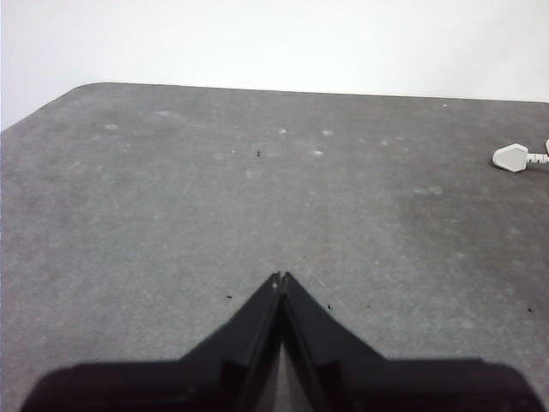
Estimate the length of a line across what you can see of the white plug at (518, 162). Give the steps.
True span ≈ 3.1 cm
Edge pixels: (515, 172), (525, 147)
Span in the image = √((525 - 515)² + (172 - 147)²) = 27 px
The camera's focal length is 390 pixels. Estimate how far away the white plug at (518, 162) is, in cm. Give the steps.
Depth = focal length · true span / span in the image = 390 · 3.1 / 27 = 44.8 cm
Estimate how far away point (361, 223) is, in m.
0.367
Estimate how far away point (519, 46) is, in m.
0.674
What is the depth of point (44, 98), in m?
0.735
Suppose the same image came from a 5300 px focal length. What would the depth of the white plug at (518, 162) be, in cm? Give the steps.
Depth = focal length · true span / span in the image = 5300 · 3.1 / 27 = 608.5 cm
